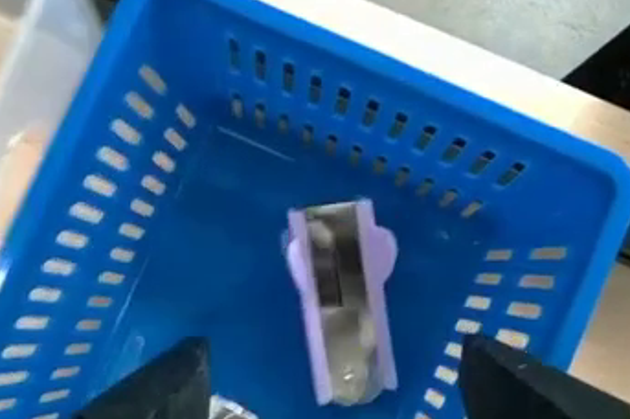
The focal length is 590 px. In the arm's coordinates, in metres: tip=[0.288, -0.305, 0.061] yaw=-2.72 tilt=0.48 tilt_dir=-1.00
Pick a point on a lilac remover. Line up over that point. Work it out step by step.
Lilac remover: pixel (337, 300)
Spot straight below the gripper: (342, 347)
Error right in the picture ≈ -0.001 m
Error up in the picture ≈ 0.012 m
Picture right, in the arm's axes = (cos(yaw), sin(yaw)) = (cos(-2.72), sin(-2.72)) = (-0.912, -0.409)
Picture up, in the arm's axes = (-sin(yaw), cos(yaw)) = (0.409, -0.912)
Move = error right × picture right + error up × picture up = -0.001 × (-0.912, -0.409) + 0.012 × (0.409, -0.912) = (0.006, -0.011) m
New position = tip + move = (0.288, -0.305) + (0.006, -0.011) = (0.294, -0.316) m
Distance to move = √(0.006² + (-0.011)²) = 0.013 m
Lined up before moving (within 0.02 m)? 0.013 < 0.02, so yes
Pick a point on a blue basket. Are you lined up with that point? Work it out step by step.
Blue basket: pixel (518, 164)
Spot straight below the gripper: (342, 347)
Error right in the picture ≈ 0.039 m
Error up in the picture ≈ 0.041 m
Picture right, in the arm's axes = (cos(yaw), sin(yaw)) = (cos(-2.72), sin(-2.72)) = (-0.912, -0.409)
Picture up, in the arm's axes = (-sin(yaw), cos(yaw)) = (0.409, -0.912)
Move = error right × picture right + error up × picture up = 0.039 × (-0.912, -0.409) + 0.041 × (0.409, -0.912) = (-0.019, -0.053) m
New position = tip + move = (0.288, -0.305) + (-0.019, -0.053) = (0.269, -0.358) m
Distance to move = √((-0.019)² + (-0.053)²) = 0.056 m
Lined up (within 0.02 m)? 0.056 ≥ 0.02, so no
